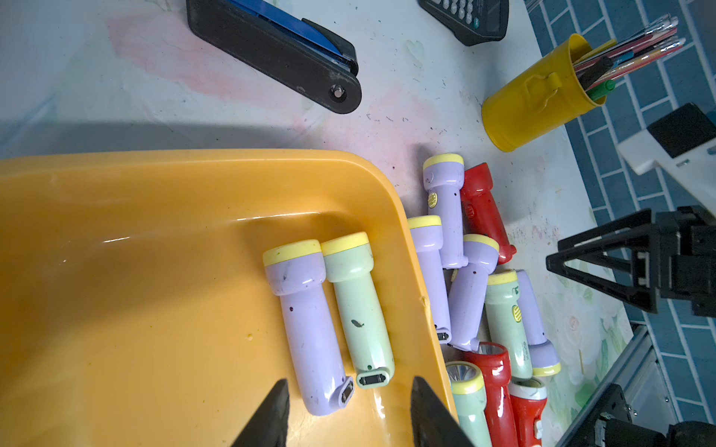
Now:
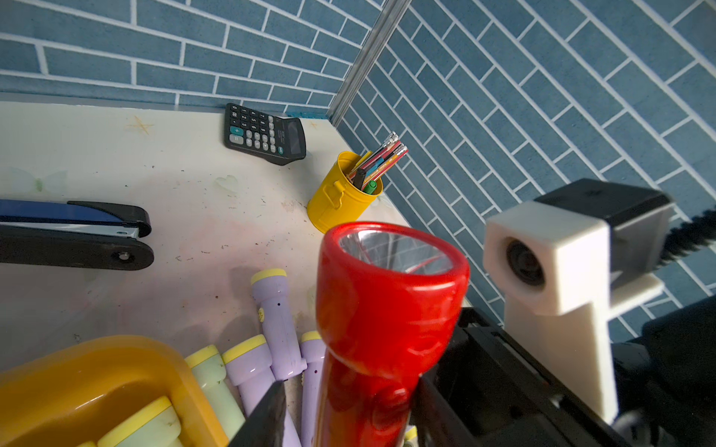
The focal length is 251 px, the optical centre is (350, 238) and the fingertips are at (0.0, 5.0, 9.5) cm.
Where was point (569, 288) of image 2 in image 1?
out of view
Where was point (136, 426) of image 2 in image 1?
[351, 245]
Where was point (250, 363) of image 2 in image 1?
[429, 237]
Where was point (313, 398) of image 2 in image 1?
[467, 295]
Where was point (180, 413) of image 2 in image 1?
[375, 252]
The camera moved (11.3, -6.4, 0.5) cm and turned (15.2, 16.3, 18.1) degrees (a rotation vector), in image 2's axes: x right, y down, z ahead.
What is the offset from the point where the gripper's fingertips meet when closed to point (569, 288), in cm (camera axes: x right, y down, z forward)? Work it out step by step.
In image 1: out of view, so can't triangulate
Depth: about 8.0 cm
Right of the camera = (x - centre x) * depth / focal length = (569 - 350) * 8.0 / 251 = 7.0 cm
Down from the camera = (y - centre y) * depth / focal length = (288 - 238) * 8.0 / 251 = 1.6 cm
From the fingertips = (right, down, depth) - fingertips = (7.0, 1.6, 8.0) - (0.0, 5.0, 9.5) = (7.0, -3.4, -1.5) cm
Is that point where the fingertips would close? no
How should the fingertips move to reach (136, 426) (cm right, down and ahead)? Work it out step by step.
In image 1: (351, 245)
Lens distortion: small
Corrected for the turn = (351, 245) rotated by (-15.2, -16.3, -18.1) degrees = (290, 326)
Disparity in x = 290 - 136 = 154 px
Pixels from centre = 290 - 350 = -60 px
Depth = (focal length * move right - pixels from centre * move ahead) / disparity = (251 * 11.3 - (-60) * 0.5) / 154 = (2836.3 - (-30)) / 154 = 2866.3 / 154 = 18.6 cm
Right of the camera: about -15.9 cm
Down from the camera: about 13.1 cm
From the fingertips = (right, down, depth) - fingertips = (-15.9, 13.1, 18.6) - (0.0, 5.0, 9.5) = (-15.9, 8.1, 9.1) cm
Is that point where the fingertips would close? no
